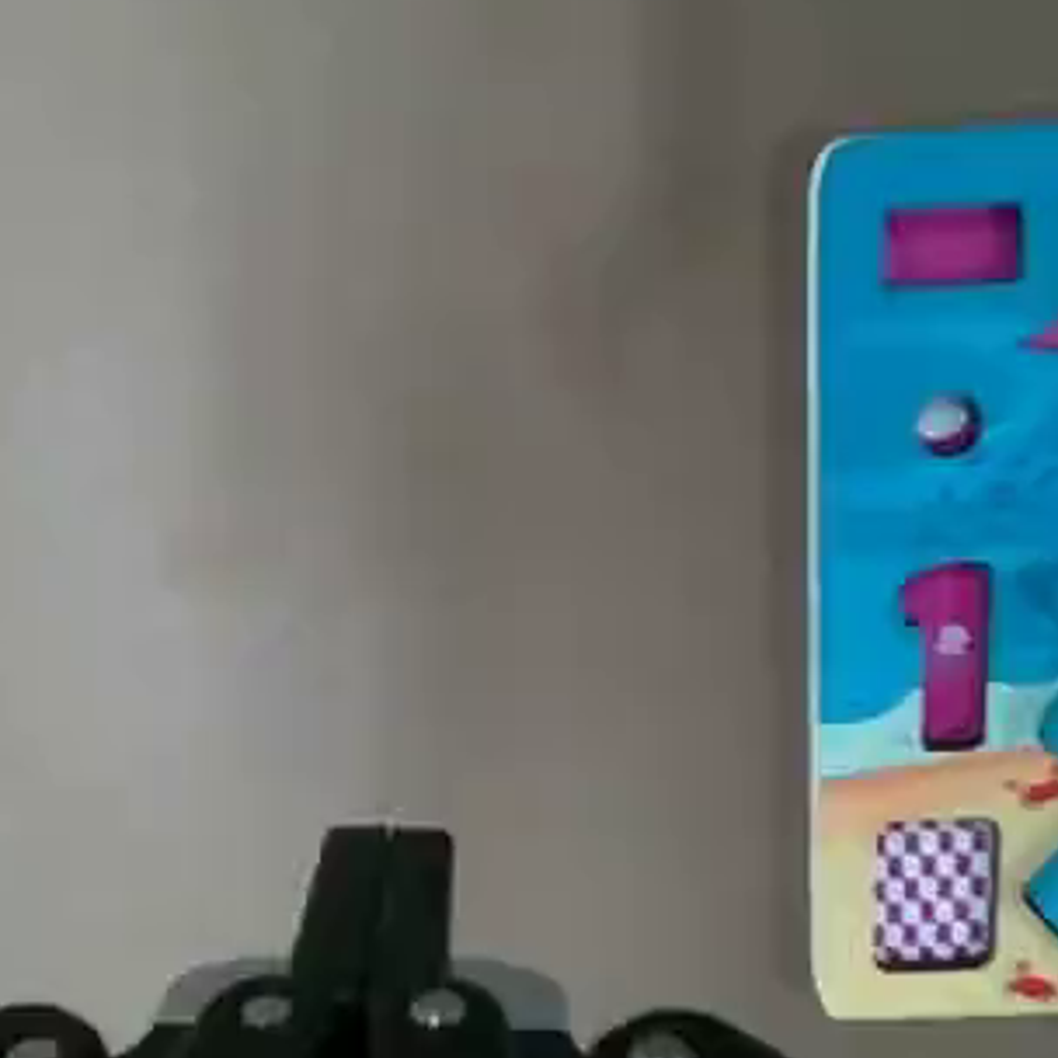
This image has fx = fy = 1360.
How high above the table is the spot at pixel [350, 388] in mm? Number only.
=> 0
